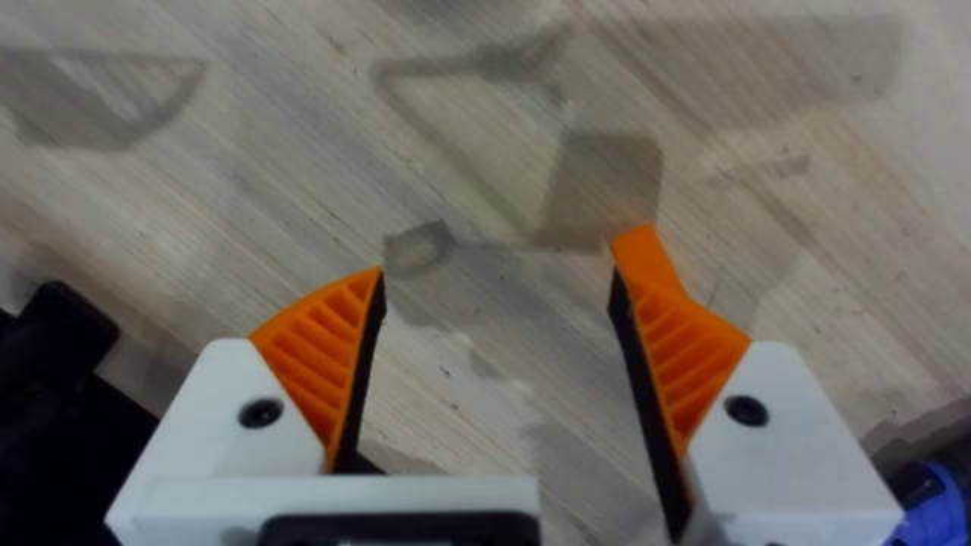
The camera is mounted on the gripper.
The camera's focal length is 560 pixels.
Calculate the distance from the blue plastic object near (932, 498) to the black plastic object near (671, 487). 0.221 metres
